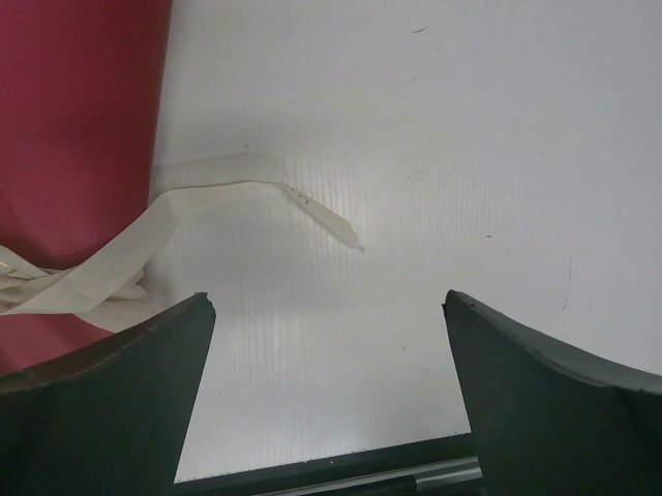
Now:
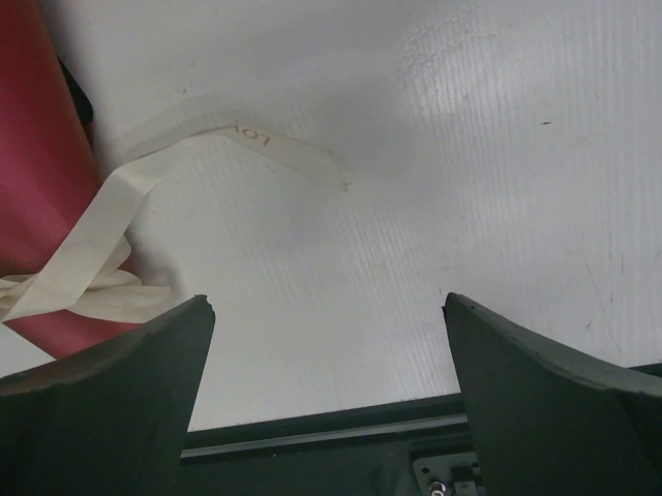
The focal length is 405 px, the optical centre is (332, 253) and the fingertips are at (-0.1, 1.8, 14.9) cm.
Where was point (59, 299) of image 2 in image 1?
[78, 301]
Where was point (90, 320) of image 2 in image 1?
[93, 329]
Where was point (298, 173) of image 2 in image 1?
[322, 232]
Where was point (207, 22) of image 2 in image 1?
[283, 103]
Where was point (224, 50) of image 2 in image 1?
[291, 127]
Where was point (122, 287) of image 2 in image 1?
[134, 302]
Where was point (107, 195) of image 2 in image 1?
[154, 212]
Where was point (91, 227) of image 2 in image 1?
[133, 238]
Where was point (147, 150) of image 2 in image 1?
[197, 183]
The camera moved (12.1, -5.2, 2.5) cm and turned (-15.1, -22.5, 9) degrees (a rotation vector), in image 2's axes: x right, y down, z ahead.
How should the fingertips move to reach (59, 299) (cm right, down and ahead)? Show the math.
In image 1: (78, 301)
Lens distortion: small
Without the rotation = (78, 301) rotated by (15.1, 22.5, -9) degrees = (265, 216)
Disparity in x = 265 - 59 = 206 px
Pixels from centre = 265 - 332 = -67 px
Depth = (focal length × move right - pixels from centre × move ahead) / disparity = (405 × 12.1 - (-67) × 2.5) / 206 = (4900.5 - (-167.5)) / 206 = 5068 / 206 = 24.6 cm
Right of the camera ≈ -16.8 cm
Down from the camera ≈ 2.8 cm
Offset = (right, down, depth) - fingertips = (-16.8, 2.8, 24.6) - (-0.1, 1.8, 14.9) = (-16.7, 1.0, 9.7) cm
Would the fingertips close on that exact spot? no
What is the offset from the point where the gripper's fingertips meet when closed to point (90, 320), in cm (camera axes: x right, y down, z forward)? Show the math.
In image 1: (93, 329)
Lens distortion: small
Without the rotation = (93, 329) rotated by (15.1, 22.5, -9) degrees = (282, 237)
Disparity in x = 282 - 90 = 192 px
Pixels from centre = 282 - 332 = -50 px
Depth = (focal length × move right - pixels from centre × move ahead) / disparity = (405 × 12.1 - (-50) × 2.5) / 192 = (4900.5 - (-125)) / 192 = 5025.5 / 192 = 26.2 cm
Right of the camera ≈ -15.9 cm
Down from the camera ≈ 4.4 cm
Offset = (right, down, depth) - fingertips = (-15.9, 4.4, 26.2) - (-0.1, 1.8, 14.9) = (-15.8, 2.6, 11.3) cm
Would the fingertips close on that exact spot? no
